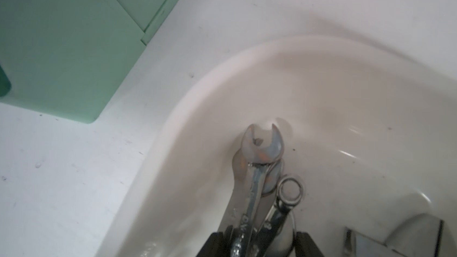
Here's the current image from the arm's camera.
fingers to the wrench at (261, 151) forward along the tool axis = 18 millimeters
